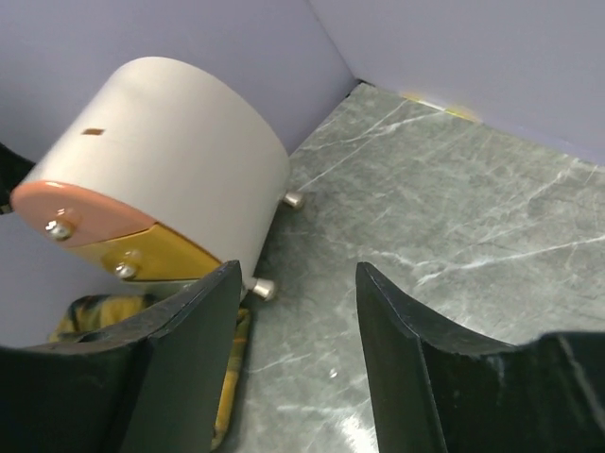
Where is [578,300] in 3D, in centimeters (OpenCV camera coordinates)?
(18.0, 5.1, 24.7)

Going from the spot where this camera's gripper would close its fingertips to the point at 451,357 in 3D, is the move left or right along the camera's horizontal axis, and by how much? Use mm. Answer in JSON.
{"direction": "right", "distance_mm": 23}

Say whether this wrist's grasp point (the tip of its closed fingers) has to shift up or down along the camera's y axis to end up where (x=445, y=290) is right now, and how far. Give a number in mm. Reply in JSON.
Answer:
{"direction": "down", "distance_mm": 36}

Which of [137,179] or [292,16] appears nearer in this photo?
[137,179]

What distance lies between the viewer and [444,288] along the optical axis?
0.310 m

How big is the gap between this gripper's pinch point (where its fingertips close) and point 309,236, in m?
0.302

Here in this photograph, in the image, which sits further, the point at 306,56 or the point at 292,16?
the point at 306,56

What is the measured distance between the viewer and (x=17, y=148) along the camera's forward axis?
47.2cm

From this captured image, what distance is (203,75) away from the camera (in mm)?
366

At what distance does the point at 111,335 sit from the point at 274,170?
0.352 metres

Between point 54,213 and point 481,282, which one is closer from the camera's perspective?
point 481,282

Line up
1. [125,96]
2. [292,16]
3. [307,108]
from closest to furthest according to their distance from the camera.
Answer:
[125,96]
[292,16]
[307,108]

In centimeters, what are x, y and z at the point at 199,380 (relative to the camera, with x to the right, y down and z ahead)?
(-2.9, 4.1, 9.8)

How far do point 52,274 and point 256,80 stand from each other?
1.415 feet

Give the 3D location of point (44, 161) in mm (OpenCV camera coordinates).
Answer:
(-229, -54, 317)

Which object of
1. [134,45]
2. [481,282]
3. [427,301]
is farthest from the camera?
[134,45]

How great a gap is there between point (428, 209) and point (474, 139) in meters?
0.088

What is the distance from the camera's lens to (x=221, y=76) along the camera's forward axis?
0.535 m

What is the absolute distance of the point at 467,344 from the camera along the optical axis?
0.225 feet

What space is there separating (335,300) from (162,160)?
8.23 inches

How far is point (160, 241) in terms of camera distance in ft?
1.042

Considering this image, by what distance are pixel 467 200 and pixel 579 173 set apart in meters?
0.087

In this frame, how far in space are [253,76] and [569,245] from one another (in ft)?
1.508

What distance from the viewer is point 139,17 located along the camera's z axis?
46.2 centimetres

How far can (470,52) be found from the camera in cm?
32.5

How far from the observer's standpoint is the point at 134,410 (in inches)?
2.49

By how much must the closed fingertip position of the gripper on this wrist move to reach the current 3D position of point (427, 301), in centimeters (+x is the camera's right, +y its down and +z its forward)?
(10.5, 4.7, 16.4)
